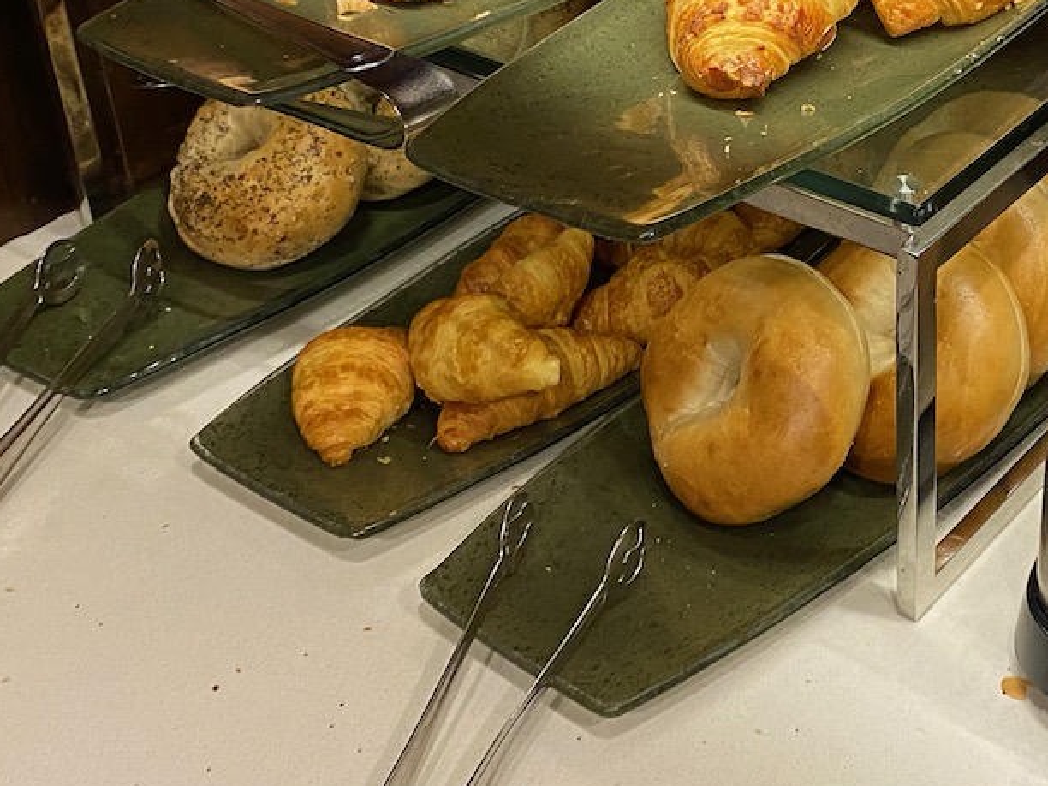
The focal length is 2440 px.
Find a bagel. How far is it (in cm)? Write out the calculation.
Position in the image: (756, 389)
Opposite edges: (711, 524), (793, 261)
Apparent size = √((793 − 711)² + (524 − 261)²) = 275 px
Real size ≈ 10.2 cm
Distance from the camera = focal length × real size / apparent size = 2440 × 10.2 / 275 = 90.5 cm
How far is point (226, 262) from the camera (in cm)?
106.5
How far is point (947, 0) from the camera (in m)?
0.894
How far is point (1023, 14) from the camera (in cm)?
91.4
